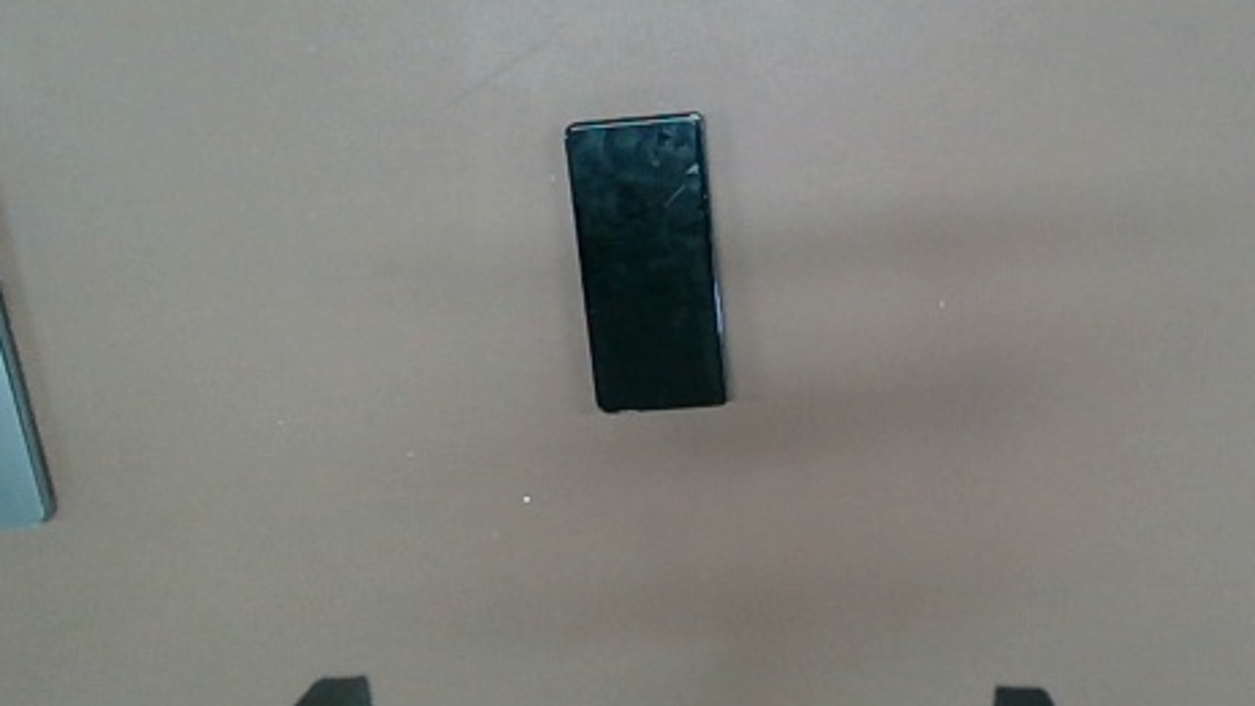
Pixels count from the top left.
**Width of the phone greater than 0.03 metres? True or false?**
true

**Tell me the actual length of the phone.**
0.158 metres

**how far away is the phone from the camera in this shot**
0.561 metres

